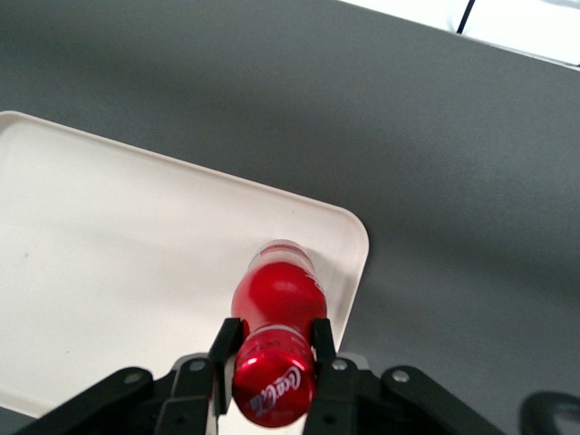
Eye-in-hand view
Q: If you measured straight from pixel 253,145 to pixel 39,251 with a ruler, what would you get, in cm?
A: approx. 22.8 centimetres
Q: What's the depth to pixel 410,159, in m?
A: approx. 0.324 metres
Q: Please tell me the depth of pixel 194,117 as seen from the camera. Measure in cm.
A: approx. 32.9 centimetres
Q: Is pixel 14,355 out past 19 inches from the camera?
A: no
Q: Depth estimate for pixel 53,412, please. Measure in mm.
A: approx. 88 millimetres
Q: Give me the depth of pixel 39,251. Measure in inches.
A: approx. 13.0 inches
